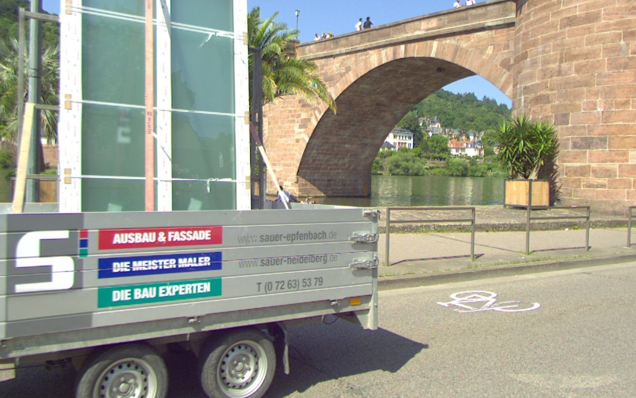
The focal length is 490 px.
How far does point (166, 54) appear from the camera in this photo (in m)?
3.72

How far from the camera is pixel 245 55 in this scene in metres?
4.22

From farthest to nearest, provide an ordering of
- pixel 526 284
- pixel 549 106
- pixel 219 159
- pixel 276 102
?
pixel 549 106, pixel 526 284, pixel 276 102, pixel 219 159

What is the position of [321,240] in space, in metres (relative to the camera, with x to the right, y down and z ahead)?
(0.01, 0.27, 3.40)

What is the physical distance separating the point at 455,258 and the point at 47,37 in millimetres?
7067

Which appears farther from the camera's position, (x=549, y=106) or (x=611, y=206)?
(x=549, y=106)

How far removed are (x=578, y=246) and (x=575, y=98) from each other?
8483 millimetres

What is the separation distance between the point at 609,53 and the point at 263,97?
51.5 feet

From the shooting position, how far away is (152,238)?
2.73 meters

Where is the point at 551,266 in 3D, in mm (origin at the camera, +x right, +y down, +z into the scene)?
(4007, 1118, 9001)

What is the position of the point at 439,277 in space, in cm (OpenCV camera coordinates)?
(181, 115, 775)

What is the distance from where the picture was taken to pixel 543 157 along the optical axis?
18.2m

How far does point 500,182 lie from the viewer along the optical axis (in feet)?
57.7

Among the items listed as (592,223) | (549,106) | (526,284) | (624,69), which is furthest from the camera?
(549,106)

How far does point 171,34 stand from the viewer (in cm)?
374

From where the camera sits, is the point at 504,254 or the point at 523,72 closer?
the point at 504,254

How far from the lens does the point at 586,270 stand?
8.80m

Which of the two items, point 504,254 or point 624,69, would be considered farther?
point 624,69

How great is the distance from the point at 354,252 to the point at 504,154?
15322 millimetres

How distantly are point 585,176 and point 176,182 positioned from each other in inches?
671

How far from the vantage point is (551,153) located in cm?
1792

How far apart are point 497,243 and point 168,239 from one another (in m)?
8.94

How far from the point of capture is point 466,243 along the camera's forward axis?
9.02 meters
